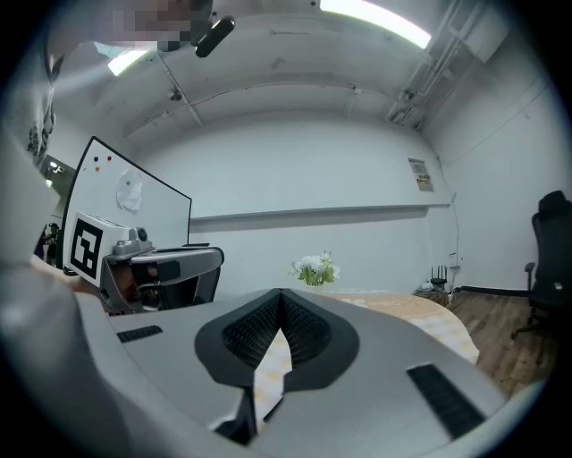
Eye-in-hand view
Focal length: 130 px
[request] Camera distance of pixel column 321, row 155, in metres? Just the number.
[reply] 1.51
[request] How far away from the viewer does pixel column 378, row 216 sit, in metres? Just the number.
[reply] 1.49
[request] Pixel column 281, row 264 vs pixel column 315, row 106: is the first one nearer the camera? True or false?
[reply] true
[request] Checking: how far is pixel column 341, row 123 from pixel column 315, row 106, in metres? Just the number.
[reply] 0.49
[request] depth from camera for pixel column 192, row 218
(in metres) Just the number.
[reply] 1.39
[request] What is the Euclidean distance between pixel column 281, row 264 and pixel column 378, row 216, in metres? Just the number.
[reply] 1.32
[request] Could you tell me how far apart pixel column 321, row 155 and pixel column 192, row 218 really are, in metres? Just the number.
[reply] 1.71
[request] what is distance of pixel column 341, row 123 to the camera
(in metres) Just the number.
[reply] 1.62
